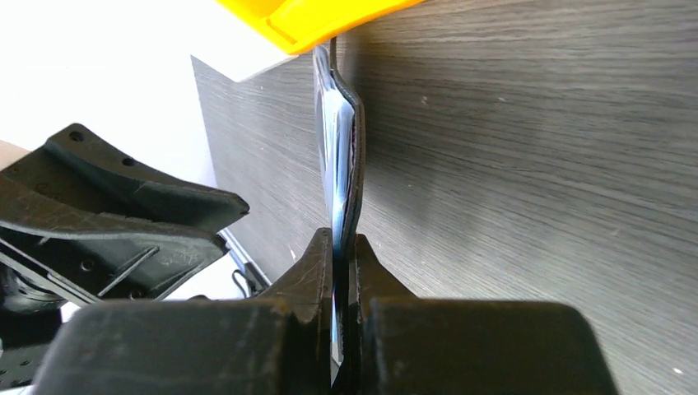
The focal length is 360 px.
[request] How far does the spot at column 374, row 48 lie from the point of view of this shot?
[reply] I'd say 205 millimetres.
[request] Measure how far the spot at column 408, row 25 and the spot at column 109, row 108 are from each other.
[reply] Approximately 588 millimetres.
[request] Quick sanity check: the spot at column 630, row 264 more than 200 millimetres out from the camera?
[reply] nope
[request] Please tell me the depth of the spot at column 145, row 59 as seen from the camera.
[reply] 583 millimetres or so.
